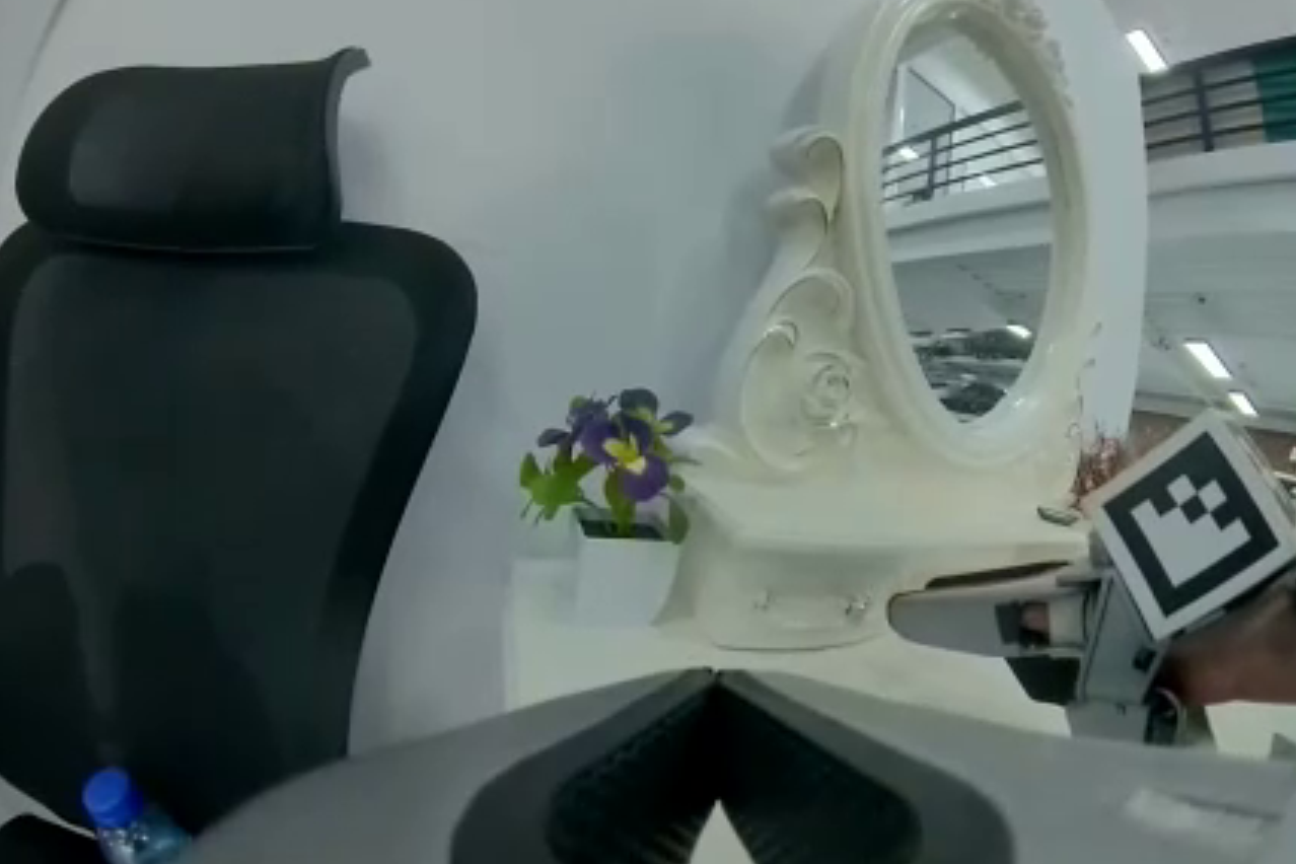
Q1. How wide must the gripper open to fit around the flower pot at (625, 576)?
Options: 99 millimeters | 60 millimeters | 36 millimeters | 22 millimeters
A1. 60 millimeters

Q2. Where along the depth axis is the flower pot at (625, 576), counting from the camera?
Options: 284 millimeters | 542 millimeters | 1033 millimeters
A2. 284 millimeters

